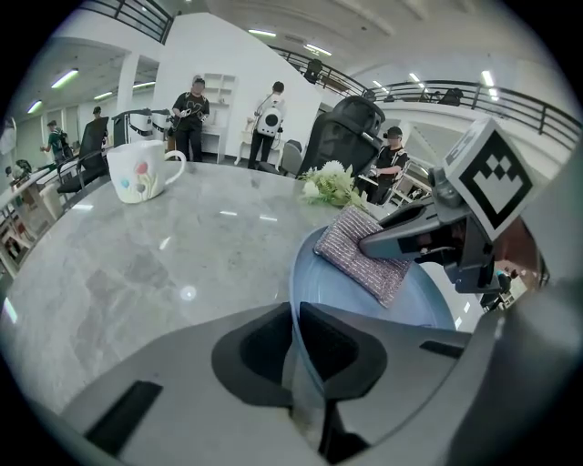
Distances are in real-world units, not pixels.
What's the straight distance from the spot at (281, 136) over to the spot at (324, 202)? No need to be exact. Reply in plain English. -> Just about 3326 millimetres.
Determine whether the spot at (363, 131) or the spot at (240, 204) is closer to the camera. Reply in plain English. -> The spot at (240, 204) is nearer.
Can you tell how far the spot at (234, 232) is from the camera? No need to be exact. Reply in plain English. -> 177 millimetres, roughly.
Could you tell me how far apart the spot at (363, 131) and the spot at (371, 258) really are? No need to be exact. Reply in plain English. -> They're about 692 millimetres apart.
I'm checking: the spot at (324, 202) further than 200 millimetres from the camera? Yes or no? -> Yes
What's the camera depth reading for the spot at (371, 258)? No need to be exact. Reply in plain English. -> 163 millimetres, roughly.
